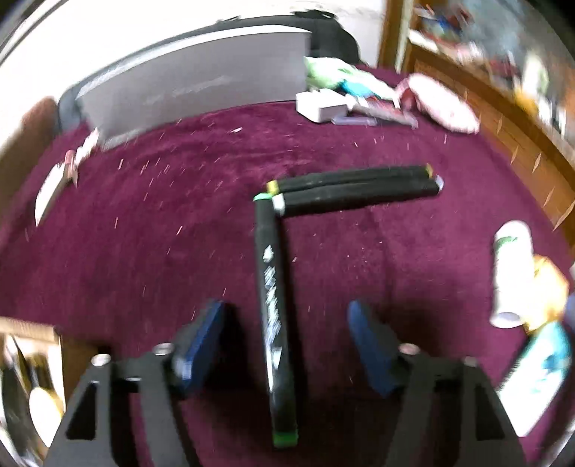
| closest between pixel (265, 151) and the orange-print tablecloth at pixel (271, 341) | not in this picture |
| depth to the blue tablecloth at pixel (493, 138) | not in this picture |
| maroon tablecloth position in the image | (153, 231) |
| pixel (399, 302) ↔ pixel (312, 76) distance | 33.3 cm |
